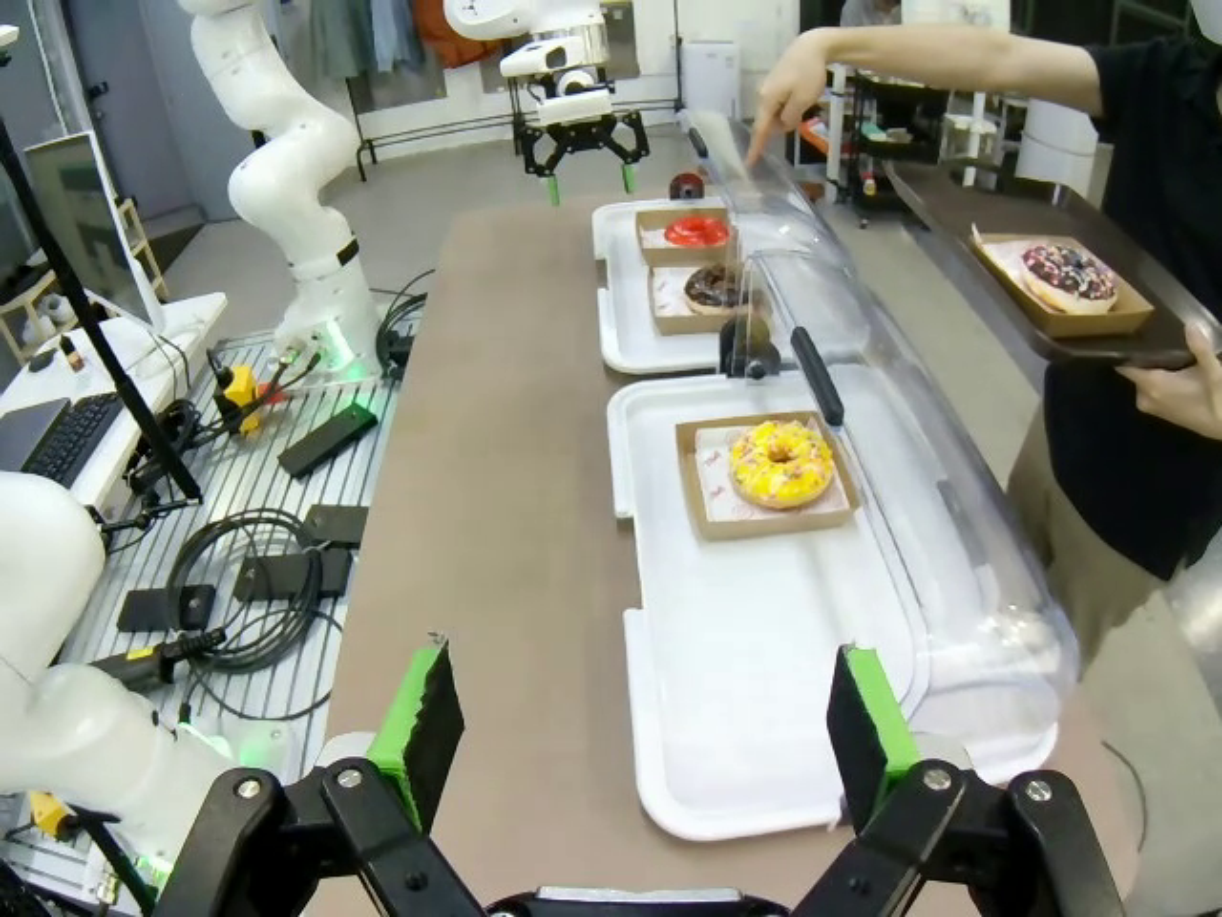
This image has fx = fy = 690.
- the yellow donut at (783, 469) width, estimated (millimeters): 91
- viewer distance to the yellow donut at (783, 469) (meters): 0.599
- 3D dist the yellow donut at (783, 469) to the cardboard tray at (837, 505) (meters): 0.057
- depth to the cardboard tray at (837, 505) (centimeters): 58.3
